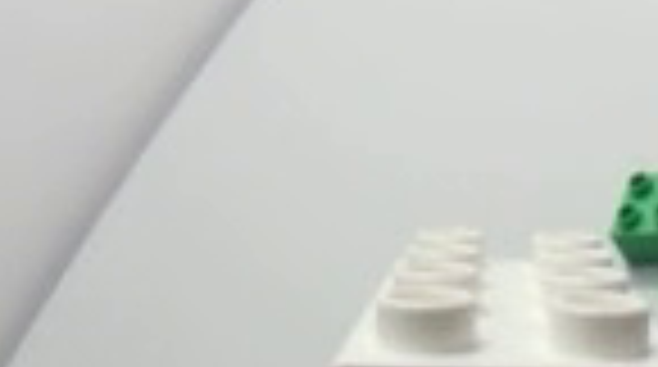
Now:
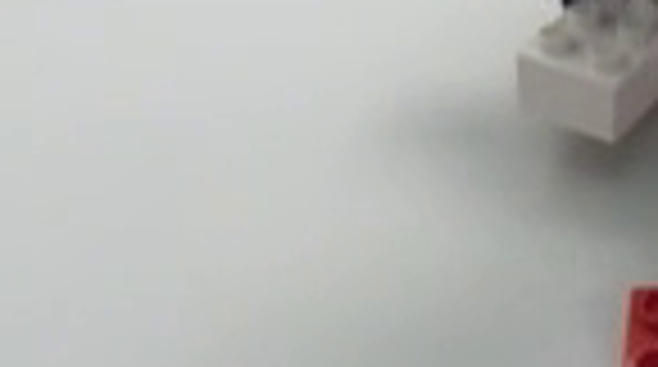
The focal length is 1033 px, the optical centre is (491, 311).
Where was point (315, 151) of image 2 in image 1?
out of view
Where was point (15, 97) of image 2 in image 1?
out of view
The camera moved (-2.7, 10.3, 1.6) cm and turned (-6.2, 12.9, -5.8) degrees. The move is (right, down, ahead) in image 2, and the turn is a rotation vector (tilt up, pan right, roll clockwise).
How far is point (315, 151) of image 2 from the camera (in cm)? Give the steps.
Match in image 1: out of view, so can't triangulate
Depth ≈ 32.8 cm
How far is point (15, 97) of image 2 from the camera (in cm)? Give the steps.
Match in image 1: out of view, so can't triangulate
Depth ≈ 40.3 cm
